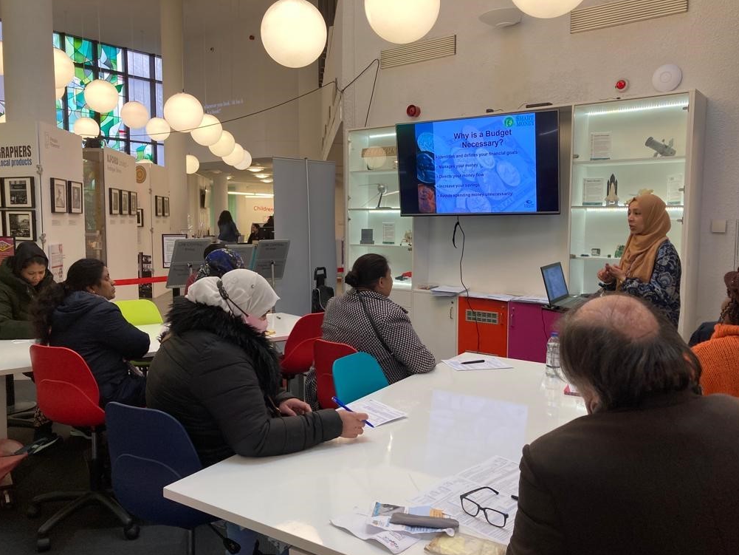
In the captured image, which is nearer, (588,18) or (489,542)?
(489,542)

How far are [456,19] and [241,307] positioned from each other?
465 cm

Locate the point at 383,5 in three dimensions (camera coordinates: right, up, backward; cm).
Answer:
(7, 141, -301)

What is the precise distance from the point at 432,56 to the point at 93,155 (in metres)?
5.11

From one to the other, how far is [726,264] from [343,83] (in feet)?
13.8

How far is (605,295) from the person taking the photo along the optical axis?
1.24 m

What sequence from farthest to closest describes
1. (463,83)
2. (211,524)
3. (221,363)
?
(463,83) → (211,524) → (221,363)

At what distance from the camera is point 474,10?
5.53m

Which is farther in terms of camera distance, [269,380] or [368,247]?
[368,247]

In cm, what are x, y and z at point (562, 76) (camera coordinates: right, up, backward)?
(171, 177, -512)

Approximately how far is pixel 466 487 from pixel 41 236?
556 centimetres

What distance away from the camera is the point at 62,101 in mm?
14431

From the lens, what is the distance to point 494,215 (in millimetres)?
5467

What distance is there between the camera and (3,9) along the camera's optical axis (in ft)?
19.8

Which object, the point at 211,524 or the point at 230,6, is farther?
the point at 230,6

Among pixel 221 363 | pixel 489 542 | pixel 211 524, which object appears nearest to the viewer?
pixel 489 542

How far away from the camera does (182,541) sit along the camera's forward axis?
2837 mm

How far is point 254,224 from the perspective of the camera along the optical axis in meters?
12.5

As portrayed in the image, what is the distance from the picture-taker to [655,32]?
4669 millimetres

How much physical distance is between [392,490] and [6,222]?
5.66 metres

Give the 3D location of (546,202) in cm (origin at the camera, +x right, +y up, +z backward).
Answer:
(152, 64, -498)

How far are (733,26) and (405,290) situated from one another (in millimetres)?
3444

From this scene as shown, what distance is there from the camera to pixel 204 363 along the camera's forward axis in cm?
187
